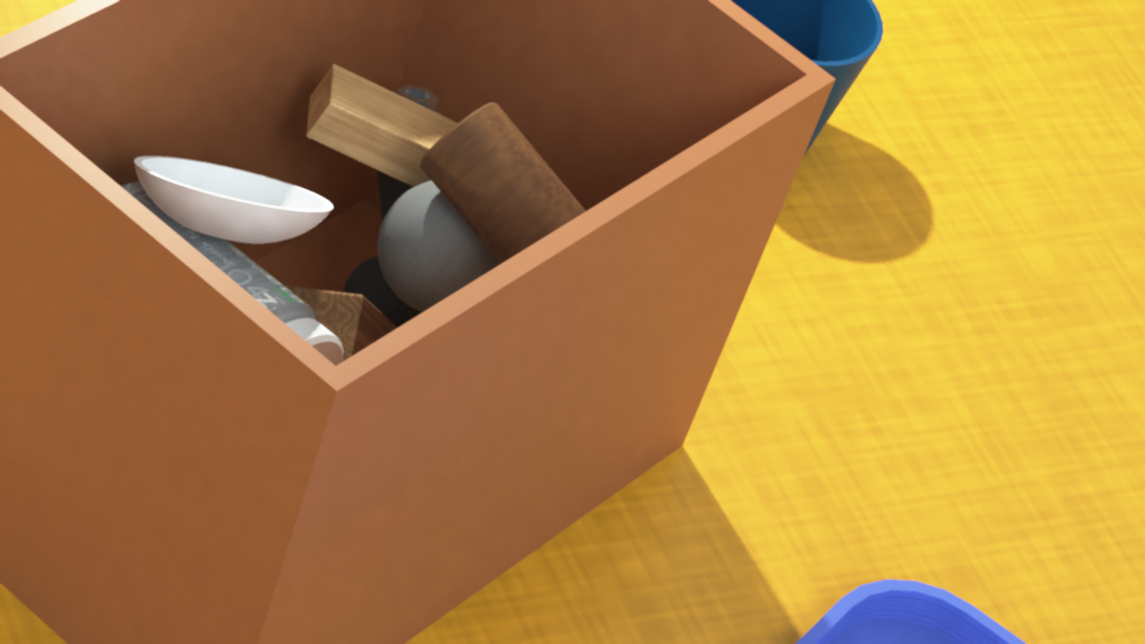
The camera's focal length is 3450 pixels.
**Question:** What distance is the cylinder at (499, 182) from the camera at (metres)? Answer in a sentence.
**Answer:** It's 1.37 meters away.

**Question:** How far from the camera would you say the ball at (428, 249) is (metres)? Tell me briefly.
**Answer:** 1.40 meters from the camera.

**Question:** closer one? the point at (131, 446) / the point at (716, 345)
Answer in a sentence.
**Answer:** The point at (131, 446) is nearer the lens.

**Question:** What's the depth to the bowl at (227, 214) (metres)? Tell me briefly.
**Answer:** About 1.31 meters.

**Question:** Give the depth of the block at (374, 125) relative to the camera. In metres, please. Tell me briefly.
**Answer:** Looks like 1.42 meters.

